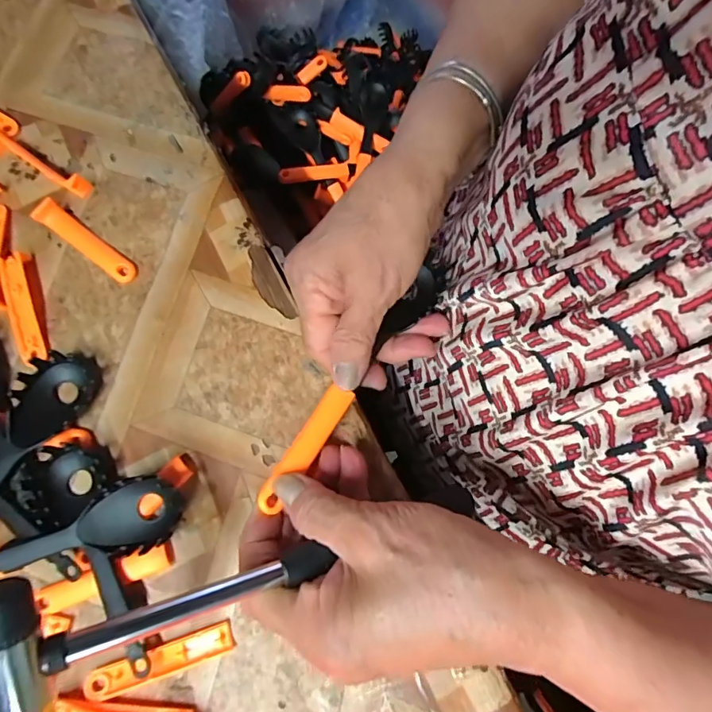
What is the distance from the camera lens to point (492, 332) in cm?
23.3

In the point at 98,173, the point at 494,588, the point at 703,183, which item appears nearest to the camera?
the point at 703,183

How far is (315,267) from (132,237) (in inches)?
5.81

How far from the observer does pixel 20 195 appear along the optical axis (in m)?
0.316

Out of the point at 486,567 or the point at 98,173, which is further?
the point at 98,173

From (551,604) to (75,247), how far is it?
330 mm

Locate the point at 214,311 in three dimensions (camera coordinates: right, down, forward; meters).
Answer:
(-0.089, -0.028, 0.288)

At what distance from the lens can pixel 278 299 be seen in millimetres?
287

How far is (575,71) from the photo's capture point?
17.4 centimetres

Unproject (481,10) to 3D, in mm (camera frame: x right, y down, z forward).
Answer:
(74, -205, 272)

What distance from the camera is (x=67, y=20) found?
13.98 inches

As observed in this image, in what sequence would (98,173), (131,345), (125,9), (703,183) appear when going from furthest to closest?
(125,9)
(98,173)
(131,345)
(703,183)

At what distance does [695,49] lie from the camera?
135 mm

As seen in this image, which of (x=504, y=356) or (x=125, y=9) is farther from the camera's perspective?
(x=125, y=9)

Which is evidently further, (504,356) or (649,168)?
(504,356)

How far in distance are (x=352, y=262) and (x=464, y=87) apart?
0.121 meters

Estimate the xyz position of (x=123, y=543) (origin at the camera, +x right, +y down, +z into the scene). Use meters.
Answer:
(-0.123, 0.099, 0.242)

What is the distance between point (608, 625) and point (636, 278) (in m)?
0.125

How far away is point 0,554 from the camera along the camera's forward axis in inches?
9.40

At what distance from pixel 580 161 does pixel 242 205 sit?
0.213 m

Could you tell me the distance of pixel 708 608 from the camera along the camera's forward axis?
201 millimetres

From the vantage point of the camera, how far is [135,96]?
1.093ft

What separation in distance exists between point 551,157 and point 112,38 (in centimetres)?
35.1
